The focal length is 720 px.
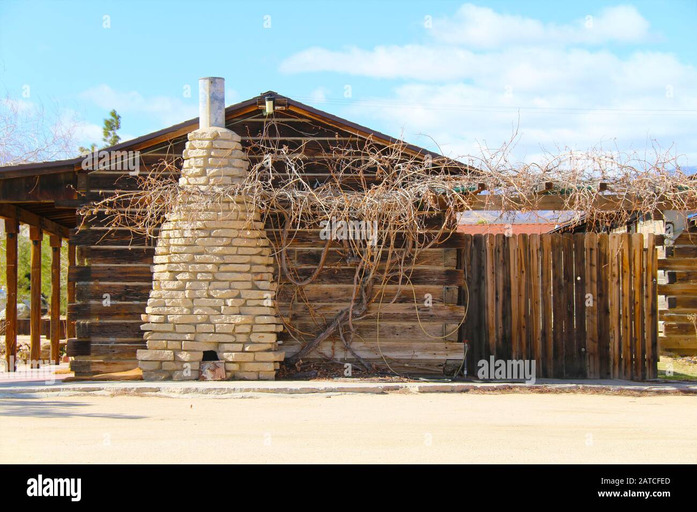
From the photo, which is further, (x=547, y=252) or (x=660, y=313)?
(x=660, y=313)

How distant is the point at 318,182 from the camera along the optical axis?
11.8 meters

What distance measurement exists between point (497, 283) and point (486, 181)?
1771mm

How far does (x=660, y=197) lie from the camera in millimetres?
11242

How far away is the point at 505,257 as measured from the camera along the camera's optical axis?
11773 mm

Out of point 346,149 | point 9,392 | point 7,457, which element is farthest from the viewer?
point 346,149

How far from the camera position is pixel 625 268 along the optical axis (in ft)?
38.0

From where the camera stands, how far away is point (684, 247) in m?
15.2

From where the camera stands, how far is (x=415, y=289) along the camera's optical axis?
11.7 metres

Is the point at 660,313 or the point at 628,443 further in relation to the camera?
the point at 660,313

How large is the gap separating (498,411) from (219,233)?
481 cm

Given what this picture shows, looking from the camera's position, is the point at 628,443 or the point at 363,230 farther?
the point at 363,230

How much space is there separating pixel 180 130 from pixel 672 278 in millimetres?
10363

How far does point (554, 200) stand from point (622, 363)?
2.86 meters

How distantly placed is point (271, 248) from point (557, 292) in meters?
4.66

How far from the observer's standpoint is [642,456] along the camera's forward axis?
6.45m

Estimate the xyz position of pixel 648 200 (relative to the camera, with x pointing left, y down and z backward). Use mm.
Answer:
(-4696, -877, -11320)

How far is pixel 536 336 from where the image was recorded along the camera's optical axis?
11.7 meters

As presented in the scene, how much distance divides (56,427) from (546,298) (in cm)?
759

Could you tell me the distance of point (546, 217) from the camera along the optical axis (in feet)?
38.9

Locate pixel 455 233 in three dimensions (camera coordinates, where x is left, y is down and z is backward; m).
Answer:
(-1.73, -0.37, -11.66)

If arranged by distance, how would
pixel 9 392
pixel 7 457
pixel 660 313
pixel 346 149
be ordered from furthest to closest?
pixel 660 313 → pixel 346 149 → pixel 9 392 → pixel 7 457

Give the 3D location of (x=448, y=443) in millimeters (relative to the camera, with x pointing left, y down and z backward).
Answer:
(-956, 1796, -6910)
